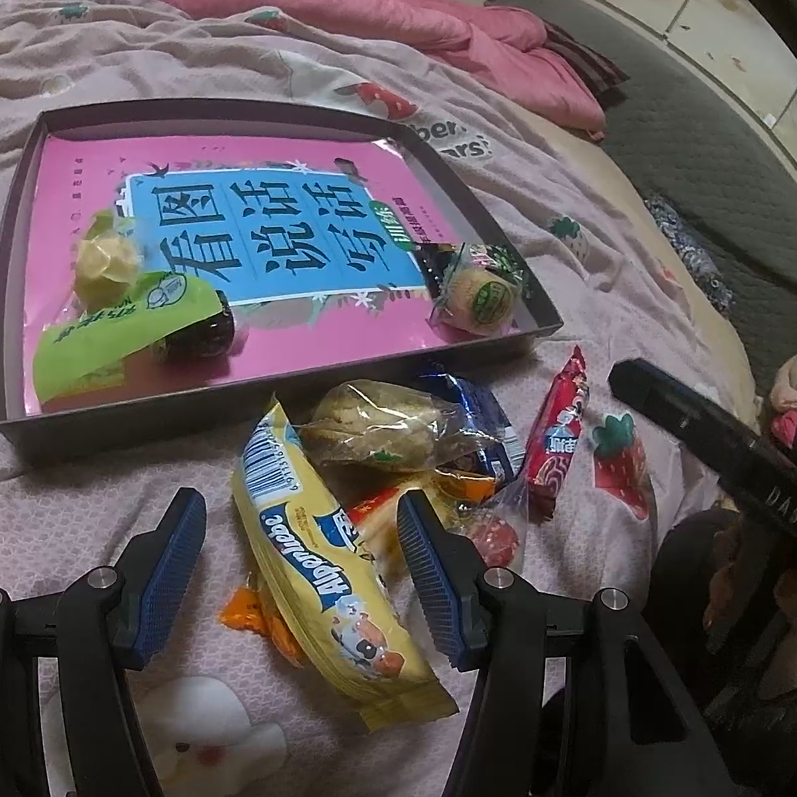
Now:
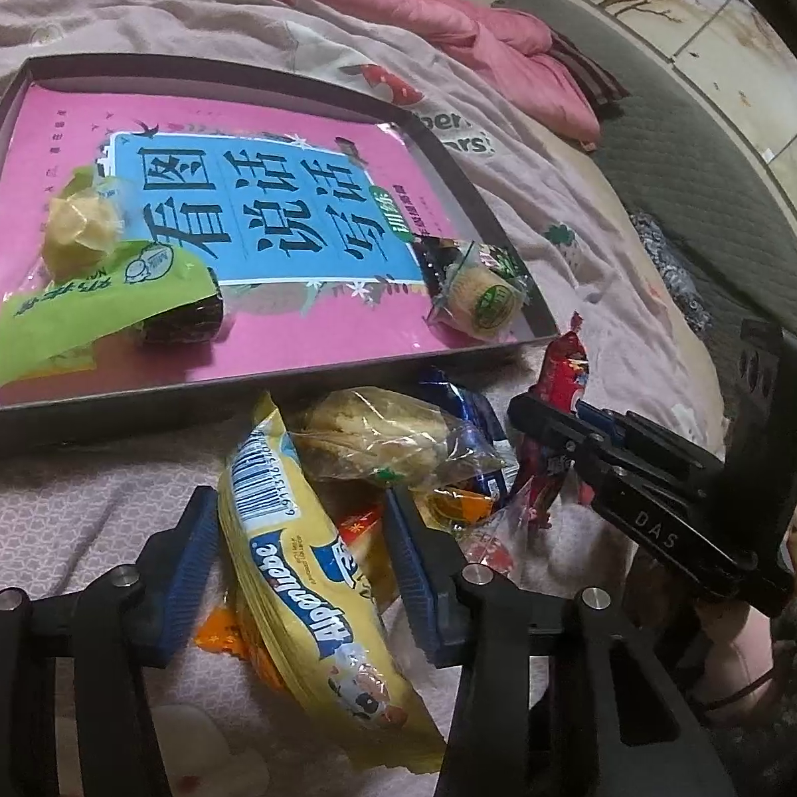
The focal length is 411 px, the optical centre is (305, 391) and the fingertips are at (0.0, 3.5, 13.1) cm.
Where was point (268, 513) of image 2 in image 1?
[274, 490]
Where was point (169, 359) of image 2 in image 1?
[190, 371]
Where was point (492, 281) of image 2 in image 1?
[486, 278]
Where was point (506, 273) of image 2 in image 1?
[502, 270]
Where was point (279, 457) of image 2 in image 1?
[283, 444]
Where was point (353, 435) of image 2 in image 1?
[350, 423]
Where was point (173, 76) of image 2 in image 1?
[178, 117]
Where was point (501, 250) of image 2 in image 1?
[499, 248]
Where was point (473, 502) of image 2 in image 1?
[476, 483]
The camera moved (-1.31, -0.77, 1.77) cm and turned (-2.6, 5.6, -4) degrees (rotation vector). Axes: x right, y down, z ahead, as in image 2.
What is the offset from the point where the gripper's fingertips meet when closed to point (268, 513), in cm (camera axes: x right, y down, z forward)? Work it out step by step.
In image 1: (274, 490)
Lens distortion: small
Without the rotation = (274, 490) rotated by (2.6, -5.6, 4) degrees = (227, 468)
Shift in y = 468 - 513 = -45 px
Pixels from centre = 468 - 391 = 77 px
Depth = (focal length * move down - pixels from centre * move ahead) / shift = (411 * (-0.77) - 77 * 1.77) / (-45) = (-316.47 - 136.29) / (-45) = -452.76 / (-45) = 10.1 cm
Right of the camera = (x - centre x) * depth / focal length = (268 - 305) * 10.1 / 411 = -0.9 cm
Down from the camera = (y - centre y) * depth / focal length = (513 - 391) * 10.1 / 411 = 3.0 cm
Offset = (right, down, depth) - fingertips = (-0.9, 3.0, 10.1) - (0.0, 3.5, 13.1) = (-0.9, -0.5, -3.0) cm
Would closing now pinch that exact spot? maybe
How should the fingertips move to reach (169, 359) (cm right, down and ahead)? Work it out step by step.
In image 1: (190, 371)
Lens distortion: too large to triangulate
Depth by eye: about 14.1 cm
Right of the camera: about -4.9 cm
Down from the camera: about -1.1 cm
Offset = (right, down, depth) - fingertips = (-4.9, -1.1, 14.1) - (0.0, 3.5, 13.1) = (-4.9, -4.6, 1.0) cm
Would closing now pinch that exact spot? no
